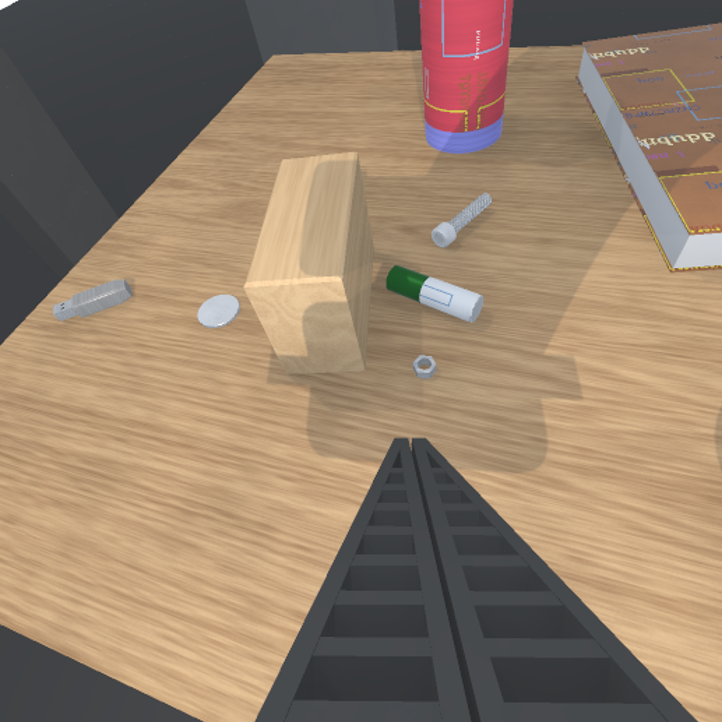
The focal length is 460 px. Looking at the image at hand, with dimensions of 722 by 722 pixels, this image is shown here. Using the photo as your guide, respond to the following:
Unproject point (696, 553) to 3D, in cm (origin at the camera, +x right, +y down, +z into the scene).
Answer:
(11.5, 6.6, 15.8)

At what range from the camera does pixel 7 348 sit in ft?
0.903

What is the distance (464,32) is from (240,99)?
0.243 metres

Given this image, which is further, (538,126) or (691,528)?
(538,126)

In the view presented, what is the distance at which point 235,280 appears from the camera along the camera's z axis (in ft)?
0.919

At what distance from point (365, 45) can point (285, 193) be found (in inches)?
67.53

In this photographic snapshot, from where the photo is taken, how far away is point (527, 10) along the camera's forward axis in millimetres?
2263

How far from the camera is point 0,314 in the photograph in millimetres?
1476

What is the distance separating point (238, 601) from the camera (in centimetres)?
17.2

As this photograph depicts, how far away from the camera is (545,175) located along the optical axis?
294 millimetres

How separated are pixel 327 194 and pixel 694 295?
0.181m

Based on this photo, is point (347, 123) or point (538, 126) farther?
point (347, 123)

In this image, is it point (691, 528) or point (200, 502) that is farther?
point (200, 502)

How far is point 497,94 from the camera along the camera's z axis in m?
0.298

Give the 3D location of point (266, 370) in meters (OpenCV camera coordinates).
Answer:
(-0.048, 0.005, 0.235)

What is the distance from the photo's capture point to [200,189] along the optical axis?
0.348 metres

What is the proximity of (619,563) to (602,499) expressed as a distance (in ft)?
0.074
